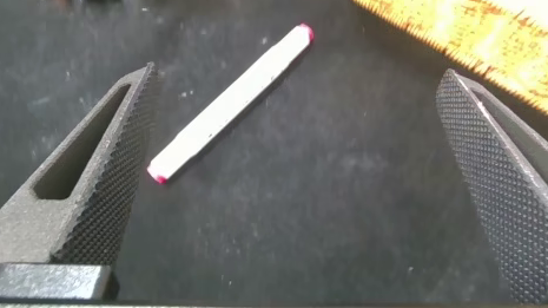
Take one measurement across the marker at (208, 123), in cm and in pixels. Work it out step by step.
Actual span ≈ 15.0 cm
Edges: (153, 176), (309, 28)
Span in the image = √((309 - 153)² + (176 - 28)²) = 215 px
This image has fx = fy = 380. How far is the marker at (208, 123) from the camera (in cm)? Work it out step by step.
Distance from the camera = focal length · actual span / span in the image = 380 · 15.0 / 215 = 26.5 cm
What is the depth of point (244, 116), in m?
0.270
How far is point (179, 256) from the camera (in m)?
0.233
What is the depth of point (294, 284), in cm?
21.5
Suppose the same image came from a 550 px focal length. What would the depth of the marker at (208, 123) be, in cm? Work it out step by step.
Distance from the camera = focal length · actual span / span in the image = 550 · 15.0 / 215 = 38.4 cm
